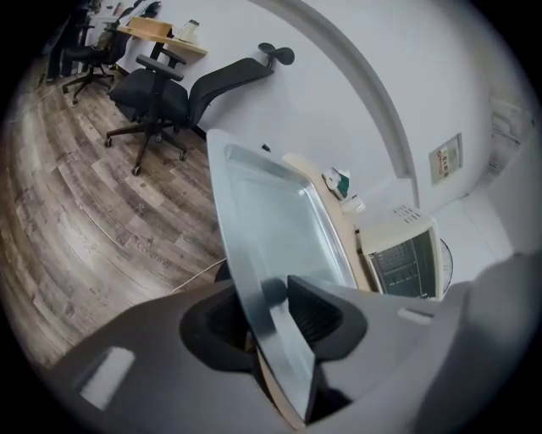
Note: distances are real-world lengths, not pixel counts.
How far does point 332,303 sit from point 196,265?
0.822m

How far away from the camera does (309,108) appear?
806mm

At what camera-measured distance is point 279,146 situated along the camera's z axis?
1067 millimetres

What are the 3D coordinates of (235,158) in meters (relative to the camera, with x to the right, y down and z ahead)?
(-0.045, -0.068, 0.138)

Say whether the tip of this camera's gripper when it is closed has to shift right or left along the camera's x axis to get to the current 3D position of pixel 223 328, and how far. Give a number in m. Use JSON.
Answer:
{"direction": "left", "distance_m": 0.041}

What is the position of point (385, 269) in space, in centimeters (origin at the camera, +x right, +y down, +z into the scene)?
(41.8, 19.8, 36.8)

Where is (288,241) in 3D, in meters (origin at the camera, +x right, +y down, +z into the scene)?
(0.018, 0.030, 0.156)

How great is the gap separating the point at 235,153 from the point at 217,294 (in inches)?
5.42

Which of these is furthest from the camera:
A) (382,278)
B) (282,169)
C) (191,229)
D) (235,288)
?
(191,229)

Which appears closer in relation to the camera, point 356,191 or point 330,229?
point 330,229

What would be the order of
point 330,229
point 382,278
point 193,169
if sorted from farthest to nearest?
1. point 193,169
2. point 382,278
3. point 330,229

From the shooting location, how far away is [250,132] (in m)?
1.017

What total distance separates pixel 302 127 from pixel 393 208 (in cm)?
135.0

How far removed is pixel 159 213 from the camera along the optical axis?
0.628 meters

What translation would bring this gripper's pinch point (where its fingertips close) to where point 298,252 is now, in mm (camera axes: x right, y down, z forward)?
(24, -8, 49)

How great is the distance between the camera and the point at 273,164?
0.170 m

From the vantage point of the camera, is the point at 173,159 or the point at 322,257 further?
the point at 173,159

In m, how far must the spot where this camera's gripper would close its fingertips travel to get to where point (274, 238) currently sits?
0.045

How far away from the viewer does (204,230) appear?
809 mm

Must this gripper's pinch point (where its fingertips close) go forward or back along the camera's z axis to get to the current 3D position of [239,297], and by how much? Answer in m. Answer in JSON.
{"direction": "back", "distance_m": 0.030}

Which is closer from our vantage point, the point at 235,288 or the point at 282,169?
the point at 235,288

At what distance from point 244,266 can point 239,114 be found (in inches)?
49.86

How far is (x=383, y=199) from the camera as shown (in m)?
1.161

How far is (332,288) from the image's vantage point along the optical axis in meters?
0.078

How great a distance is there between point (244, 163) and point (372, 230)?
0.522 meters

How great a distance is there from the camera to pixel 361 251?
0.389 m

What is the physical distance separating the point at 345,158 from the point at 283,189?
1.158 metres
